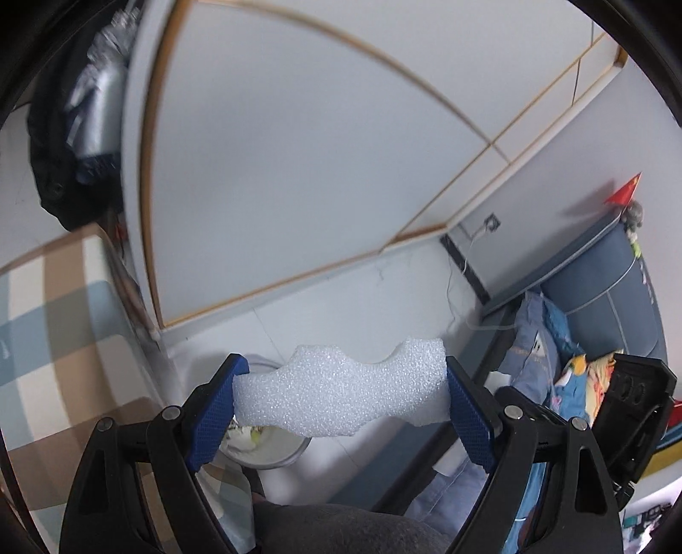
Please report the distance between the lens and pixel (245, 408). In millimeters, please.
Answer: 93
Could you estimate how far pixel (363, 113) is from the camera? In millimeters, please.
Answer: 276
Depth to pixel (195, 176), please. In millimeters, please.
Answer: 222
